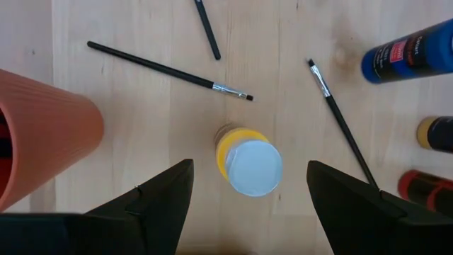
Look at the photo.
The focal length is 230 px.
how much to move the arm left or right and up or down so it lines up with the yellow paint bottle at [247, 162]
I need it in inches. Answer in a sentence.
In the wrist camera view, aligning the jaws with the yellow paint bottle at [247, 162] takes a move of 0.1 in to the left and 0.2 in up.

